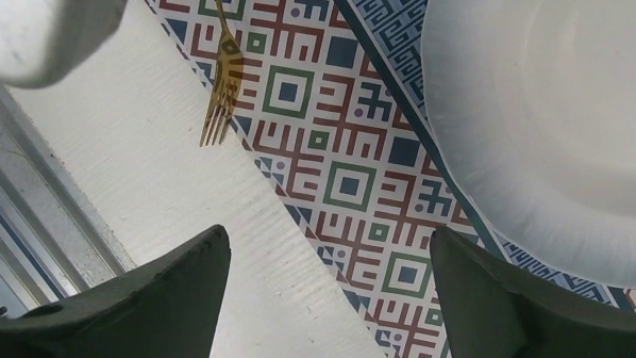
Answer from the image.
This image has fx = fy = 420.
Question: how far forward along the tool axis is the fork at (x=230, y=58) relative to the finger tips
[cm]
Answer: 11.3 cm.

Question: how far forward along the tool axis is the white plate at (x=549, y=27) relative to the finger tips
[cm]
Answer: 9.8 cm.

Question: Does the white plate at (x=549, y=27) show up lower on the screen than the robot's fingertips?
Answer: No.

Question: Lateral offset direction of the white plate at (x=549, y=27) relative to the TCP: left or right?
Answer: Right, no doubt.

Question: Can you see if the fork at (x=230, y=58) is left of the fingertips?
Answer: yes

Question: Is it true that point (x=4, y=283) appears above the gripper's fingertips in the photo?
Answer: No.

